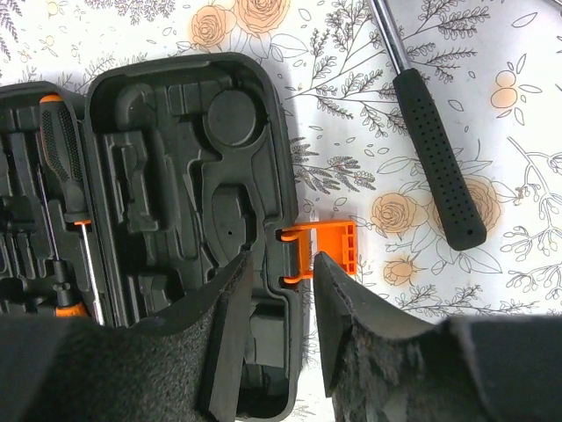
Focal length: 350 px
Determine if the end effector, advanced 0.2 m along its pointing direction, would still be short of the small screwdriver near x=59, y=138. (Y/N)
N.
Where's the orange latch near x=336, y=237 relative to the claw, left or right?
Right.
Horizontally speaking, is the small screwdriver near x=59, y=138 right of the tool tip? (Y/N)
N.
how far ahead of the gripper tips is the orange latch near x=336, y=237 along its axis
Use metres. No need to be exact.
0.05 m.
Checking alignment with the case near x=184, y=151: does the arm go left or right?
Left.
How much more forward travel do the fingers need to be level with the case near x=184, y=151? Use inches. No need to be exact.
4 in.
